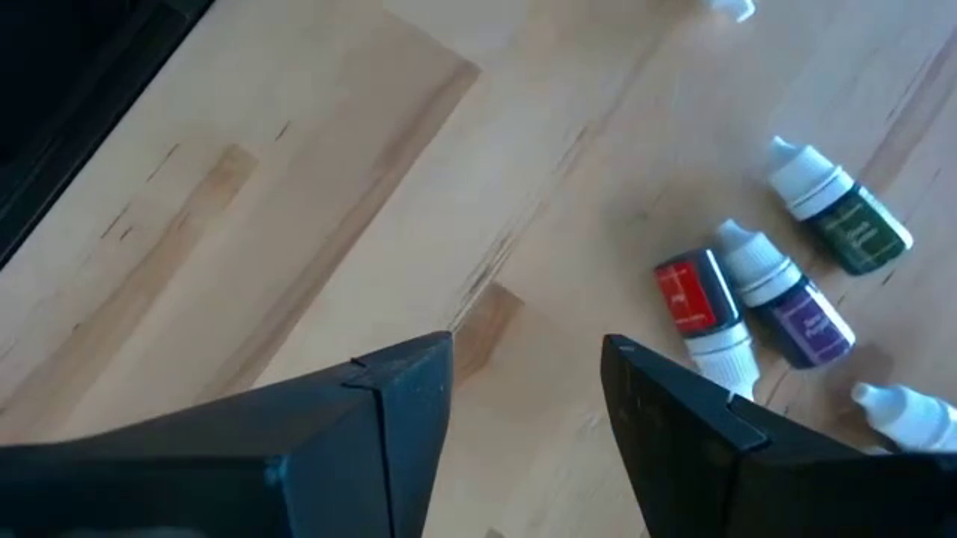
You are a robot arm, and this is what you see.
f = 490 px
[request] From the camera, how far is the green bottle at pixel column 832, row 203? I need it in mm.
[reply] 141 millimetres.
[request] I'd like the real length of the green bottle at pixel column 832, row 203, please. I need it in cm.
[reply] 4.7 centimetres.
